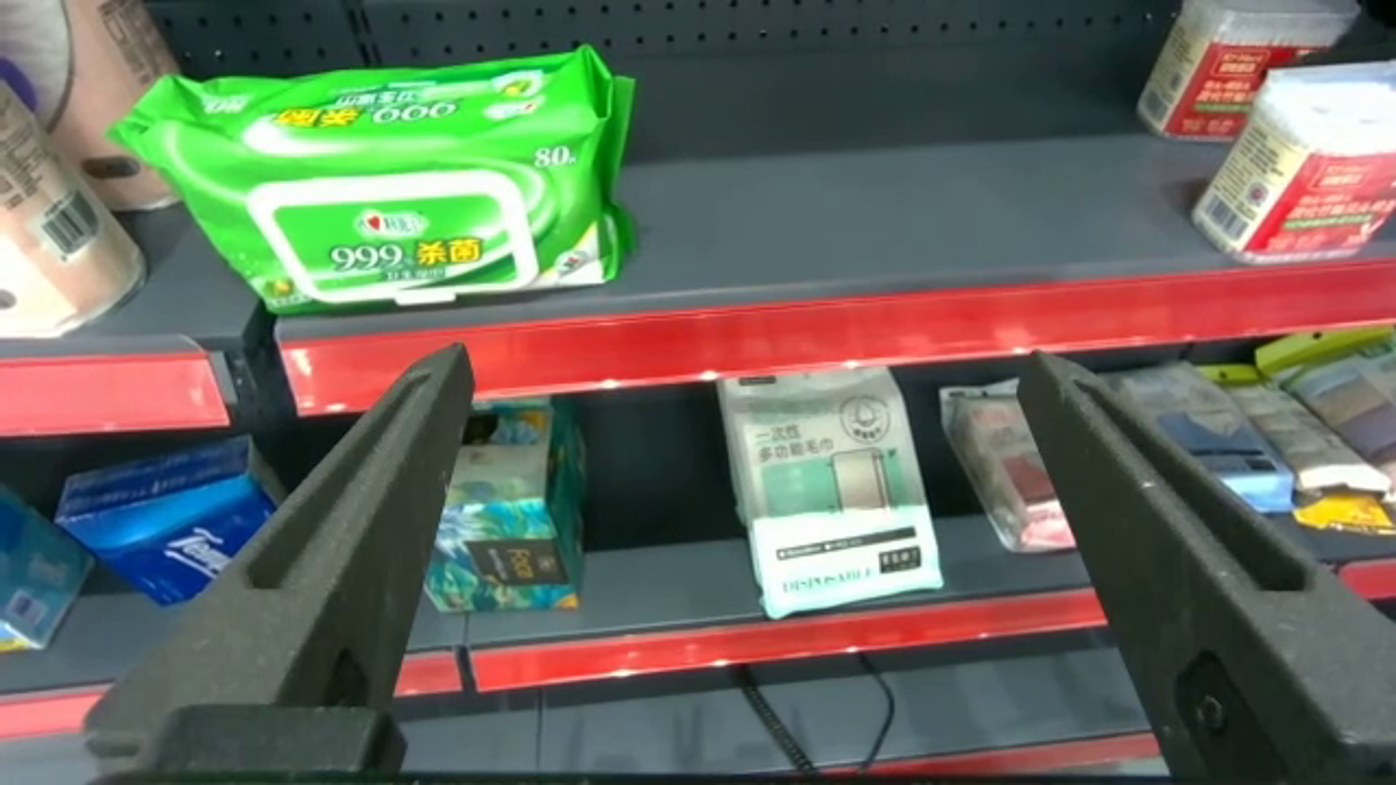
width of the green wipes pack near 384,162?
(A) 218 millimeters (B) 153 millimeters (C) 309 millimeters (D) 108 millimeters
(D) 108 millimeters
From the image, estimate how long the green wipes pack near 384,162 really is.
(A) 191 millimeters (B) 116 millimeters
(A) 191 millimeters
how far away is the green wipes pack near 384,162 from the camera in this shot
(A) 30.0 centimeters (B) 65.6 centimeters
(A) 30.0 centimeters
